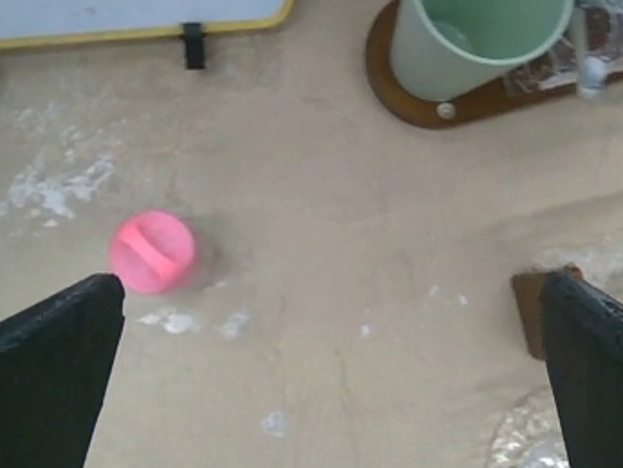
Does the gap between the lens and the spot at pixel column 412, row 407 exceed 250 mm?
a. No
b. Yes
Answer: b.
Camera distance of the spot at pixel column 430, row 250?
a. 492 mm
b. 228 mm
c. 49 mm
d. 105 mm
Answer: a.
Identify the one closer to the camera: the spot at pixel column 585, row 371 or the spot at pixel column 51, row 140.
a. the spot at pixel column 51, row 140
b. the spot at pixel column 585, row 371
Answer: b.
What's the camera's distance to the spot at pixel column 484, row 80?
a. 184 mm
b. 389 mm
c. 819 mm
Answer: b.
I'd like the distance from the camera to the spot at pixel column 38, row 196.
a. 232 mm
b. 476 mm
Answer: b.
How long would a straight line from the spot at pixel column 484, row 80 to the spot at pixel column 430, row 250 be?
a. 208 mm
b. 143 mm
c. 303 mm
Answer: b.
The spot at pixel column 11, row 418 — depth?
a. 50 mm
b. 107 mm
Answer: b.
